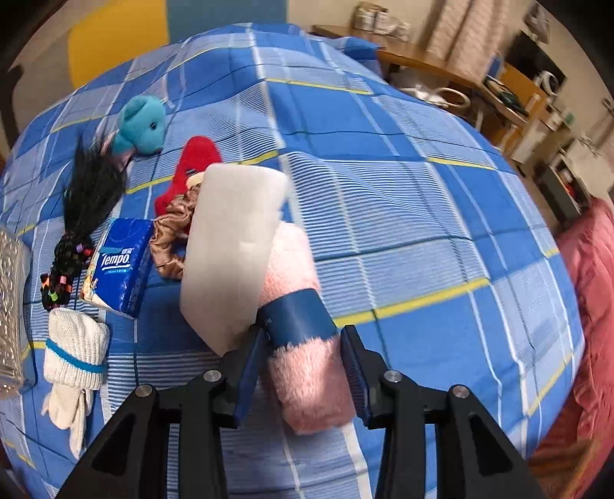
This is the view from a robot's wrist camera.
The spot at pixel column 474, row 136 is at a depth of 30 centimeters.
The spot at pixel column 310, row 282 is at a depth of 12 centimeters.
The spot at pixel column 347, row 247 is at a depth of 18 centimeters.
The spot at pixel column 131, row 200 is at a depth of 18 centimeters.
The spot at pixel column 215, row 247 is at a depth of 11 centimeters.
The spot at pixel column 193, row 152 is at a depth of 16 centimeters.
